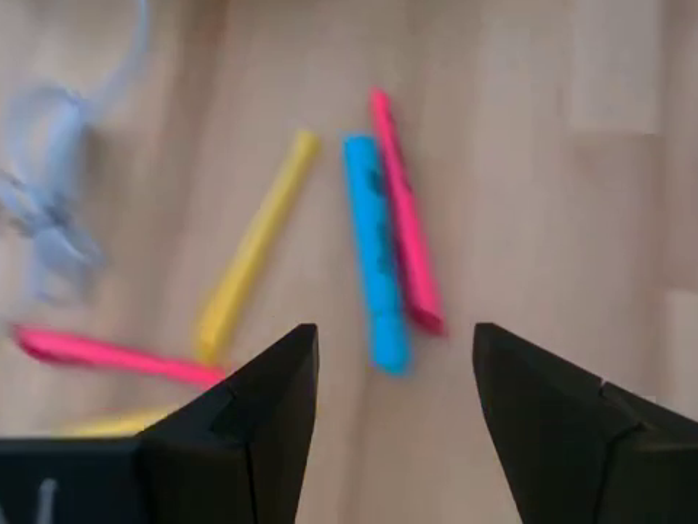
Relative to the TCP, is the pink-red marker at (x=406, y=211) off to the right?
yes
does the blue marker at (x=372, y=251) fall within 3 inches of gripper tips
no
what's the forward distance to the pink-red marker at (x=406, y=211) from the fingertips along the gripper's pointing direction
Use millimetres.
135 millimetres forward.
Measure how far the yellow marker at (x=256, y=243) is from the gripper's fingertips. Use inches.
The fingertips are 6 inches from the yellow marker at (x=256, y=243).
